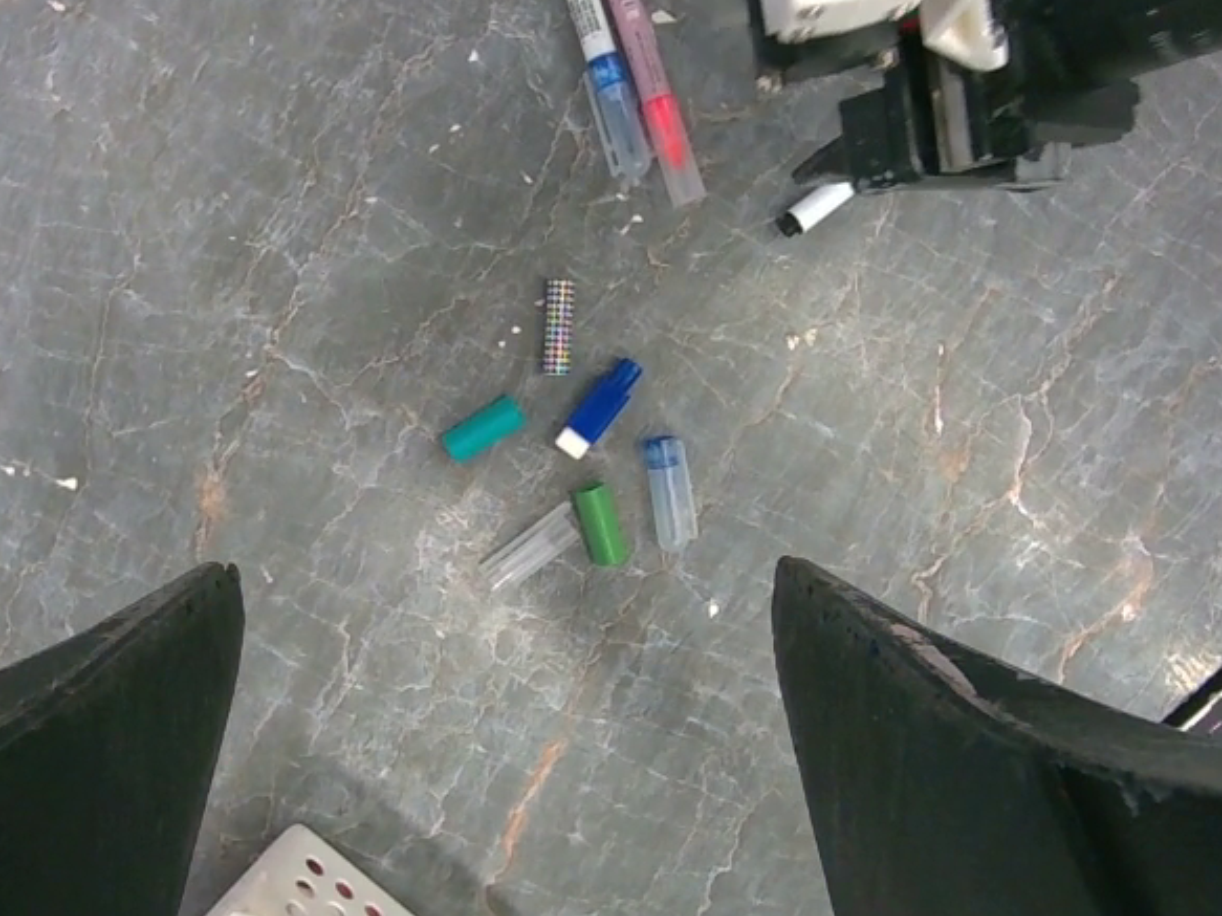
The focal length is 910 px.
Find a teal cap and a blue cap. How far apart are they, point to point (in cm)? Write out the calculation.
Teal cap: pixel (497, 420), depth ≈ 33.9 cm
Blue cap: pixel (596, 411), depth ≈ 33.4 cm
Gap across the image ≈ 3.6 cm
Depth gap = 33.9 − 33.4 = 0.5 cm
Straight-line distance = √(gap across the image² + depth gap²) = √(3.6² + 0.5²) = 3.6 cm
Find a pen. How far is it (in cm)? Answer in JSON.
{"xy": [608, 84], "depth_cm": 32.3}
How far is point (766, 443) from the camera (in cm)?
34.6
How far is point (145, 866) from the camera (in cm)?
10.9
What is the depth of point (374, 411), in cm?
34.8
